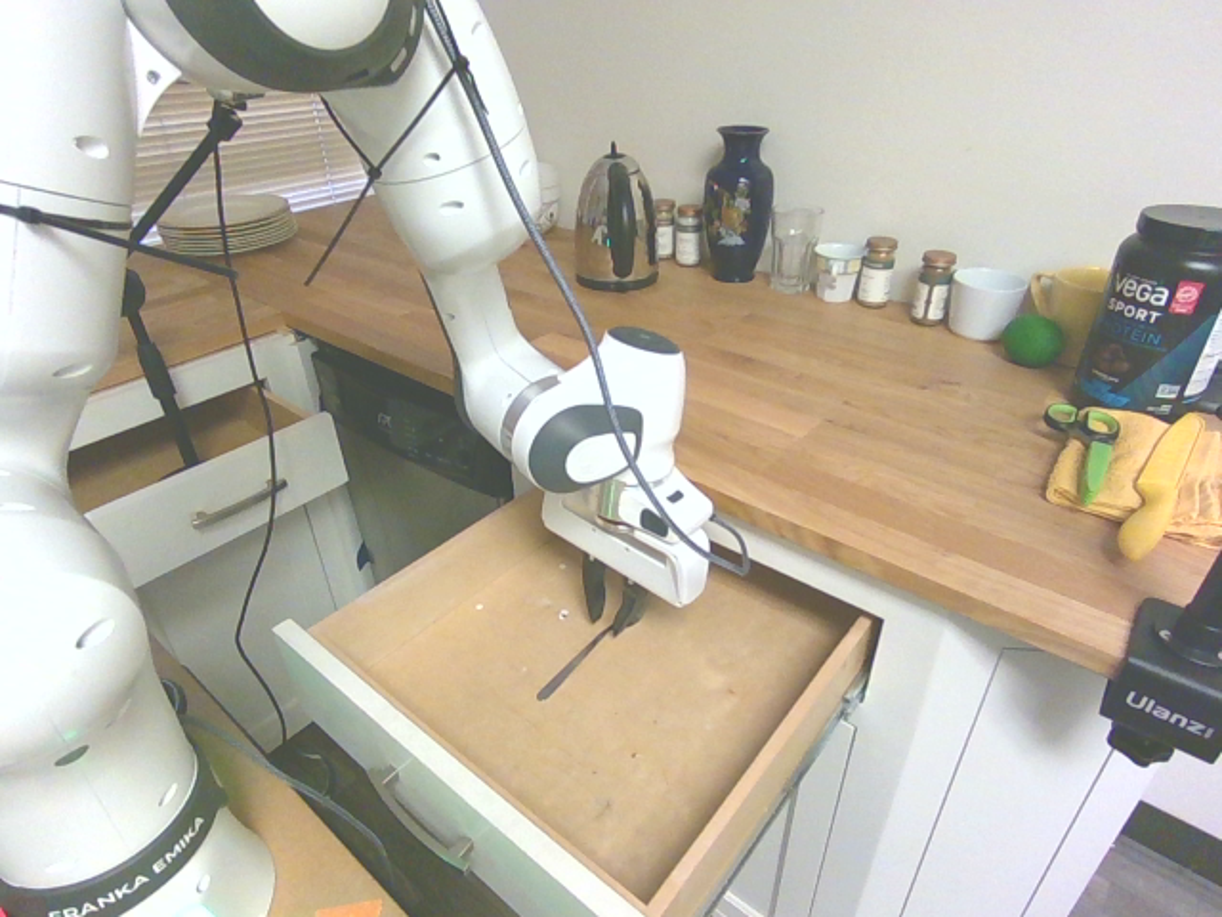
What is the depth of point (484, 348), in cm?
66.2
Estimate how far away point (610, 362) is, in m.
0.640
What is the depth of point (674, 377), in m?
0.663
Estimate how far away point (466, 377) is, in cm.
67.4
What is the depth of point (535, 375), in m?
0.650
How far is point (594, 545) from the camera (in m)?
0.786
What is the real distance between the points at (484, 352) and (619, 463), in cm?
15.7
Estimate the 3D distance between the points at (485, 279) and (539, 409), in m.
0.117
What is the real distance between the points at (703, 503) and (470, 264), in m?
0.334
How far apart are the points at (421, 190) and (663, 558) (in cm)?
41.4
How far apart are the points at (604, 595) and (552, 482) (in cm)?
24.2
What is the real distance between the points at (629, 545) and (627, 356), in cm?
20.8
